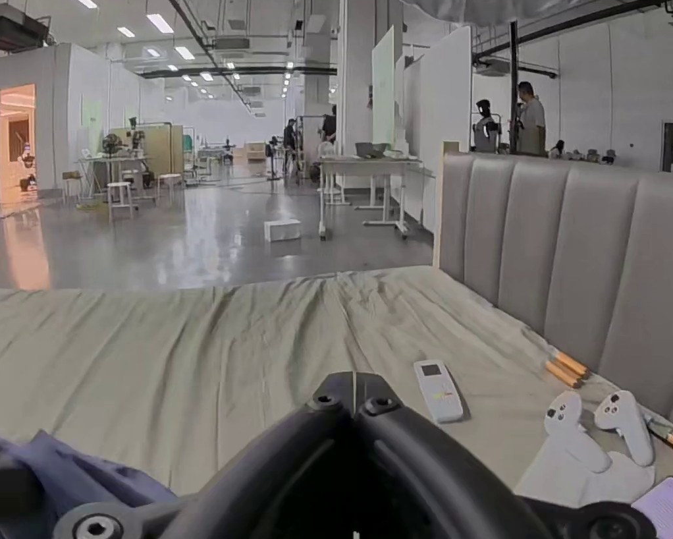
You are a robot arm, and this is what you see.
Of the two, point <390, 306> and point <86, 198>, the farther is point <86, 198>.
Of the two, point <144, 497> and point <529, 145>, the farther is point <529, 145>.
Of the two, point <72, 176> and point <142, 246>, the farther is point <72, 176>.
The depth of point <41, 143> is 5.31 metres.
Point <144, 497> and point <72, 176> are 6.43 metres apart.
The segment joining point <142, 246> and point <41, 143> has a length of 4.70 metres.
